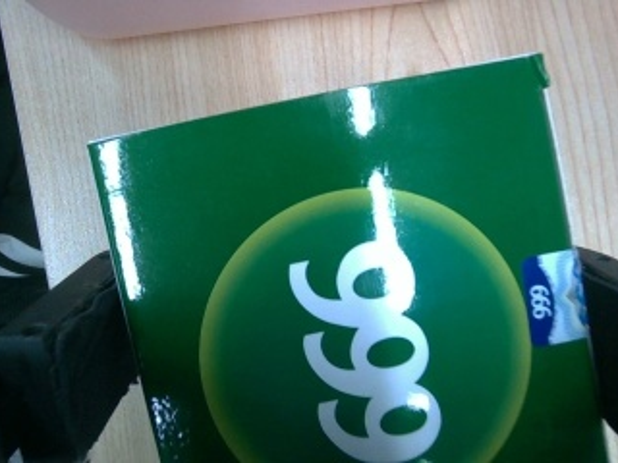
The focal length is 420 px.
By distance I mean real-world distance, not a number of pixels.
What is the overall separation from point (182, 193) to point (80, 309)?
0.024m

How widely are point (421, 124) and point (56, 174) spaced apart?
0.422 feet

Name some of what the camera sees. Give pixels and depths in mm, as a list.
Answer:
- green box (342, 290): 64 mm

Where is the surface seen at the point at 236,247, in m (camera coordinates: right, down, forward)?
(-0.011, 0.002, 0.064)

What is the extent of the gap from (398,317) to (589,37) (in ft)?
0.482

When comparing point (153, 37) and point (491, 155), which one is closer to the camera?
point (491, 155)

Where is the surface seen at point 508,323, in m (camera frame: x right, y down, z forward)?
(0.031, 0.014, 0.064)

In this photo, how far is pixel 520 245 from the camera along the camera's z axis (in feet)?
0.208

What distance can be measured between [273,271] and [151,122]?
0.336 feet

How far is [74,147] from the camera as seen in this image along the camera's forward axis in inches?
5.55

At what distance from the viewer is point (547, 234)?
6.4 centimetres

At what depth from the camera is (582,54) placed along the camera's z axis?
149 millimetres

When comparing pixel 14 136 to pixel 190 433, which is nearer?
pixel 190 433

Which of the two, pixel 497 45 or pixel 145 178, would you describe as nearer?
pixel 145 178

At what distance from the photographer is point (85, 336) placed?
0.065m

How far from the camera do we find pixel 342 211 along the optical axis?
2.48 inches

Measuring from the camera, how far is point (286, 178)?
2.48 inches

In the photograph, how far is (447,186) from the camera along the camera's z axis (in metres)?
0.063
